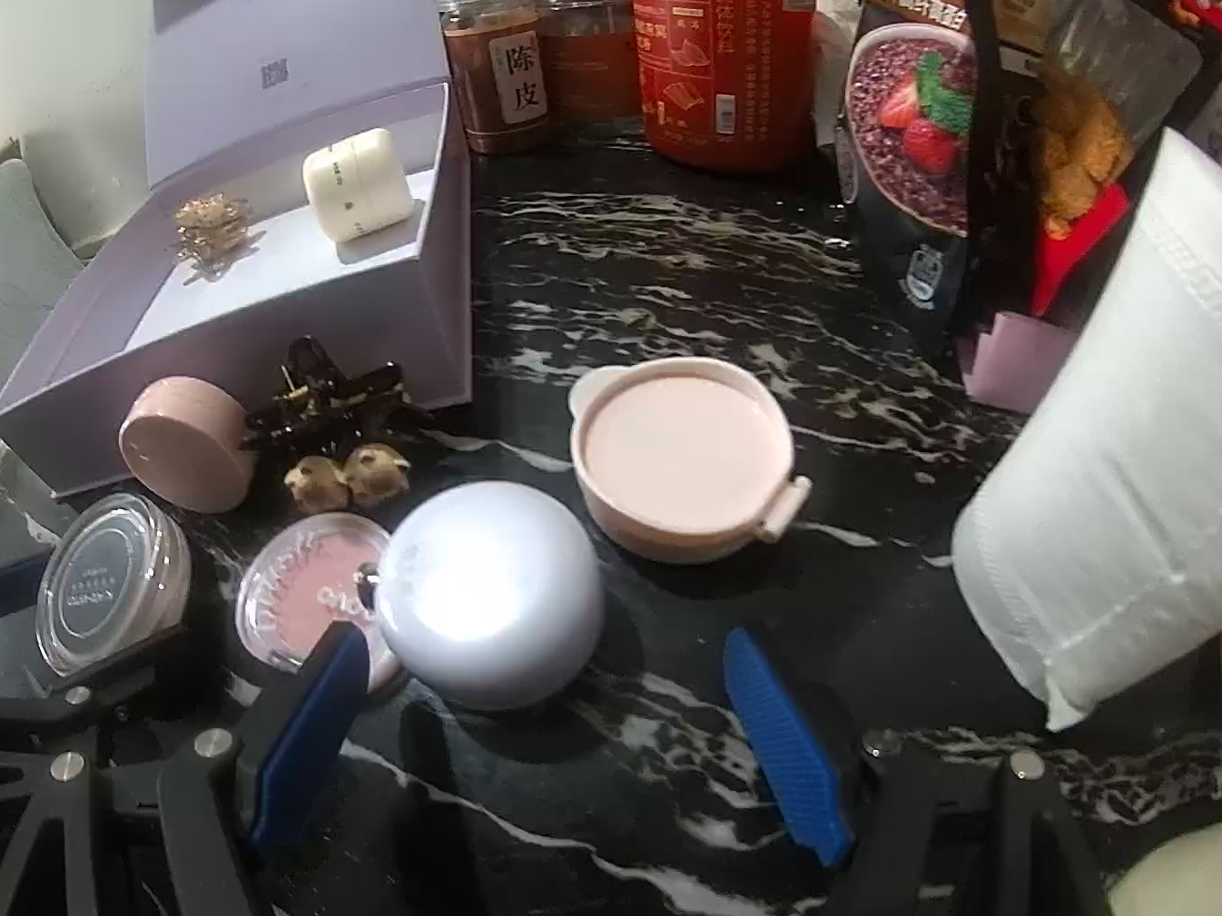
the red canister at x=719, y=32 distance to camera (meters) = 0.197
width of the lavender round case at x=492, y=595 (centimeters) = 5.0
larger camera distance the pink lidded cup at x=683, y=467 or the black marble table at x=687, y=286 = black marble table
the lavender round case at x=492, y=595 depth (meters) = 0.107
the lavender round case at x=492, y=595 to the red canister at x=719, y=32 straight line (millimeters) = 272
